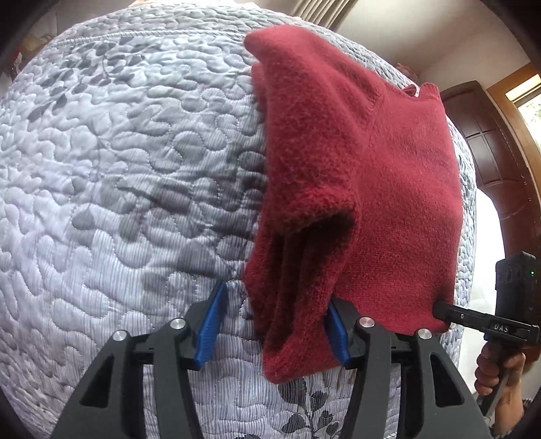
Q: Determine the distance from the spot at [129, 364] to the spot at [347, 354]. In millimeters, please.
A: 86 mm
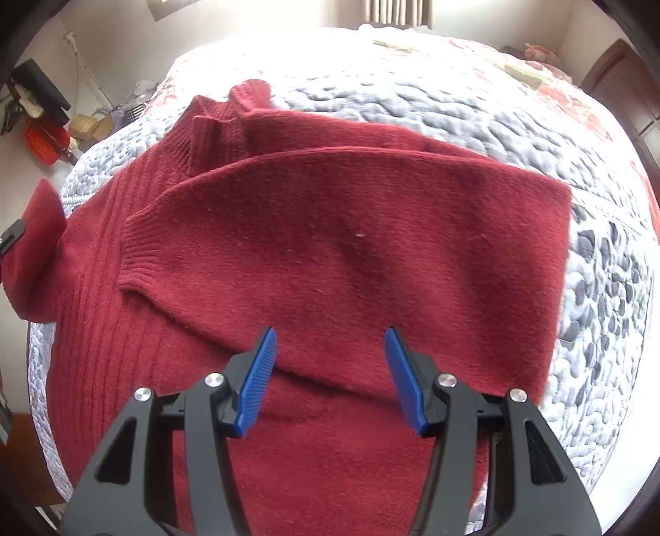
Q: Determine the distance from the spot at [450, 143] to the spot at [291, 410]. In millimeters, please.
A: 234 mm
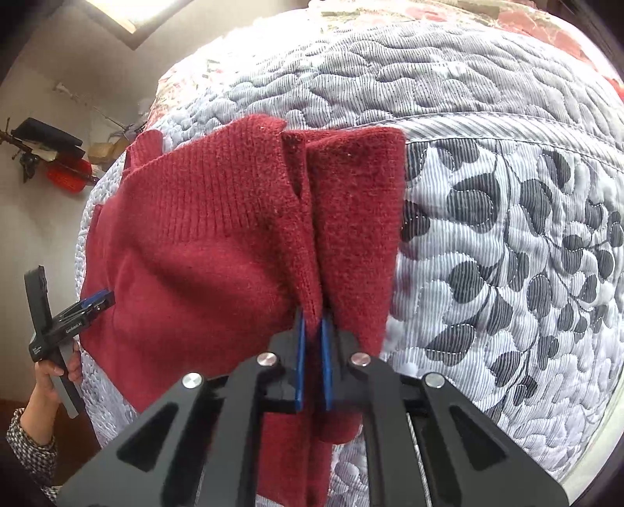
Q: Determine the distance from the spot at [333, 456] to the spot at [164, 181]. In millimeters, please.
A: 231 mm
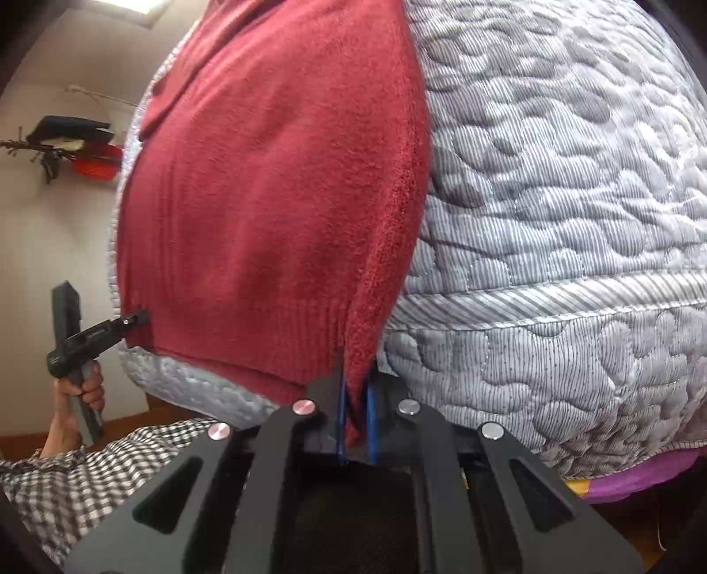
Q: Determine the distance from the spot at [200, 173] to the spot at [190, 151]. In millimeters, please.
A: 35 mm
